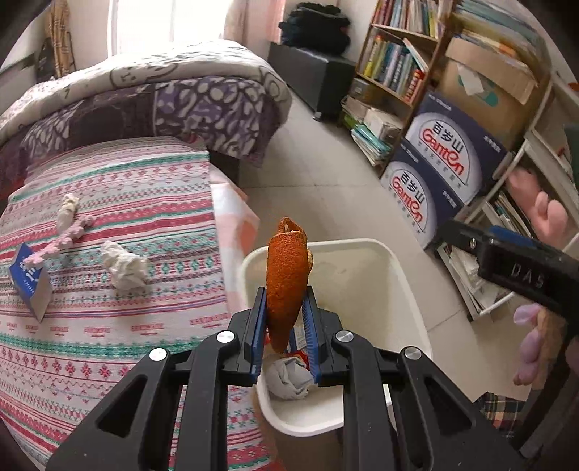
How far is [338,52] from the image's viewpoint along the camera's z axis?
1.24m

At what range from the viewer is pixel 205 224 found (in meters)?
0.28

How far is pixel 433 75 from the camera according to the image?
1.633 feet

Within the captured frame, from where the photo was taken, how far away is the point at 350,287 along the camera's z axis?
1.294 ft

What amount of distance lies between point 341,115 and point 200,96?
94.3cm

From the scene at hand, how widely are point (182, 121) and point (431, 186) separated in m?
0.77

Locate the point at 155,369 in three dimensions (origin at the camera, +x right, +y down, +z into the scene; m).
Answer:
(-0.041, 0.041, 0.052)

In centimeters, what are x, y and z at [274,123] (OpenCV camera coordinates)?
(-3.0, -33.0, 57.3)

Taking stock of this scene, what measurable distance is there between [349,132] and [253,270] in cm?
115.3

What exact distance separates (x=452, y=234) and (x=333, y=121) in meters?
1.28

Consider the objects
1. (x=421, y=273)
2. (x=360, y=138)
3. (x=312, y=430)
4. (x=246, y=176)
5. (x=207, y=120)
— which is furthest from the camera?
(x=360, y=138)

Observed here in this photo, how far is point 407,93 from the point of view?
63.8 cm

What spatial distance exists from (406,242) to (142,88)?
3.076ft

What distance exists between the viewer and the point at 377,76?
2.625ft

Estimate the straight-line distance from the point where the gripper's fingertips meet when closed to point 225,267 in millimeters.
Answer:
138

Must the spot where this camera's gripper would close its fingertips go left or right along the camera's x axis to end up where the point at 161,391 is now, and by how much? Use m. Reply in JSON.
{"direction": "left", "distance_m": 0.036}

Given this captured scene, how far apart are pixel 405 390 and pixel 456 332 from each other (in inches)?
29.43

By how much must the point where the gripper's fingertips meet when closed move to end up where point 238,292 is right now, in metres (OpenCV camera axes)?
(-0.051, 0.023, 0.105)

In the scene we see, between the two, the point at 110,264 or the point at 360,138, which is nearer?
the point at 110,264

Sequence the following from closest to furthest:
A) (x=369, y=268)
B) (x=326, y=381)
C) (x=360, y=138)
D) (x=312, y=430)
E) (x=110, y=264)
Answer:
(x=326, y=381)
(x=312, y=430)
(x=110, y=264)
(x=369, y=268)
(x=360, y=138)

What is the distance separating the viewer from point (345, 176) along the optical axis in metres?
0.86

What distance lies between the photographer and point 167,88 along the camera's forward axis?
387 mm

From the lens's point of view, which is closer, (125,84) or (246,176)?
(125,84)

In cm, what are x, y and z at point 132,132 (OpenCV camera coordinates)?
(-36.7, -25.9, 39.9)

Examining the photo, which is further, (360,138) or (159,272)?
(360,138)

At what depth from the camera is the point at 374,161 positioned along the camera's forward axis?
0.86 metres

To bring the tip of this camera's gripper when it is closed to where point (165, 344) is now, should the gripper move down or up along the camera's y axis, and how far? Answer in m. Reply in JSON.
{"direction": "down", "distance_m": 0.071}
